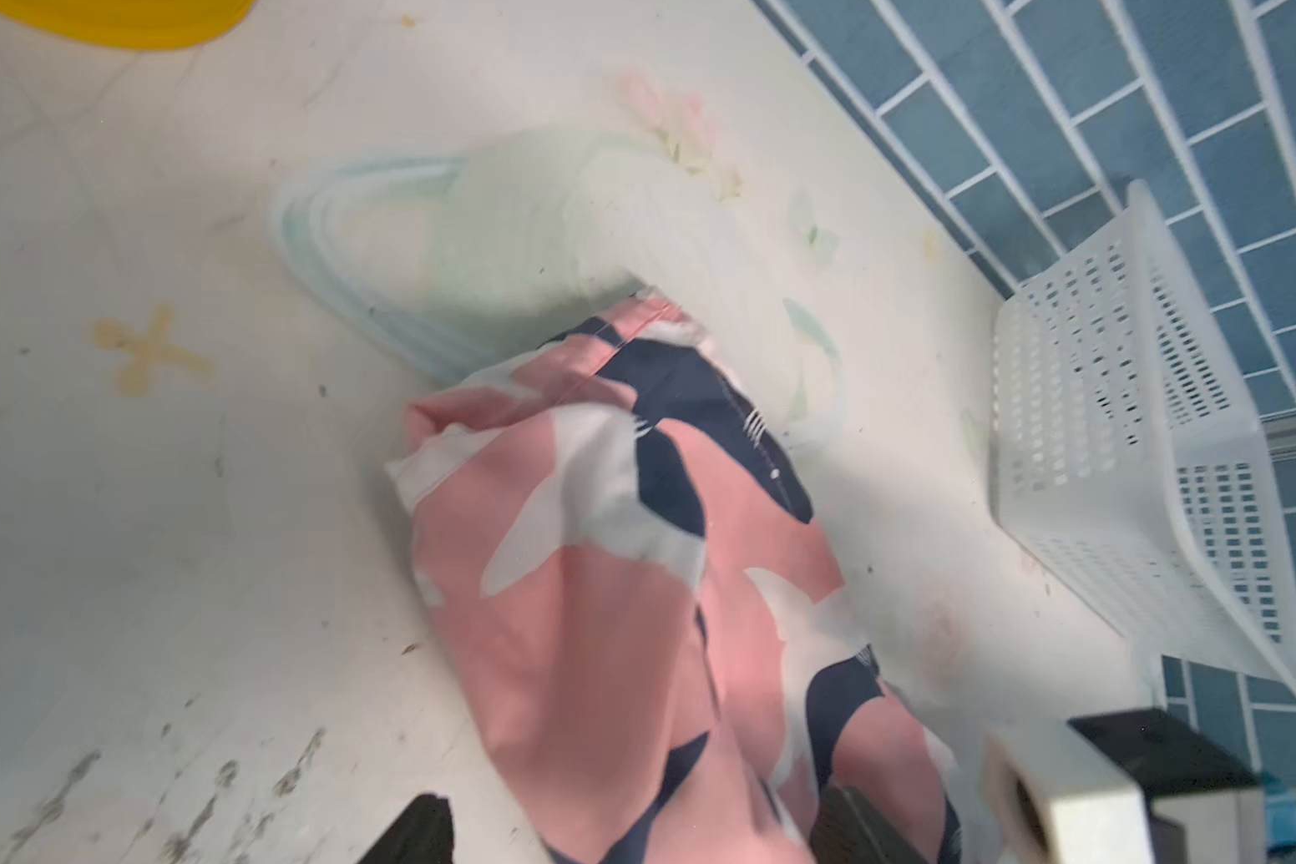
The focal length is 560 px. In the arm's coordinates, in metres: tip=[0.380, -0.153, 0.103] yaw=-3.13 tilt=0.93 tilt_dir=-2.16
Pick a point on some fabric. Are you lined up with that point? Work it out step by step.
Fabric: at (696, 745)
Where the gripper would land if lowered straight down: (452, 715)
Offset right in the picture ≈ 0.044 m
Offset up in the picture ≈ -0.005 m
Picture right, in the arm's axes = (cos(yaw), sin(yaw)) = (cos(-3.13), sin(-3.13)) = (-1.000, -0.012)
Picture up, in the arm's axes = (-sin(yaw), cos(yaw)) = (0.012, -1.000)
Move = offset right * picture right + offset up * picture up = 0.044 * (-1.000, -0.012) + (-0.005) * (0.012, -1.000) = (-0.044, 0.004) m
New position = tip + move = (0.380, -0.153) + (-0.044, 0.004) = (0.336, -0.149) m
Length of the move = sqrt((-0.044)^2 + 0.004^2) = 0.044 m
Lined up (within 0.02 m)? 0.044 >= 0.02, so no
